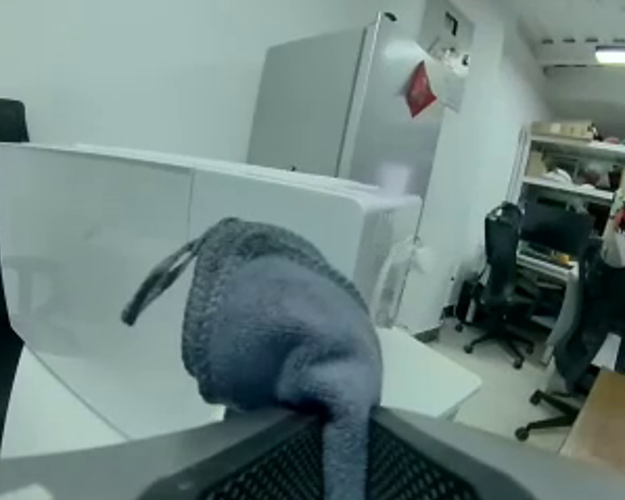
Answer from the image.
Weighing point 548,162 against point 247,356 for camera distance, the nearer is point 247,356.
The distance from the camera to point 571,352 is 110.6 centimeters.
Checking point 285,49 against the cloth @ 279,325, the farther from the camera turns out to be point 285,49.
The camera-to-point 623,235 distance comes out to 81.6 centimeters.
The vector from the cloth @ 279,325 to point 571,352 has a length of 160.4 centimeters.
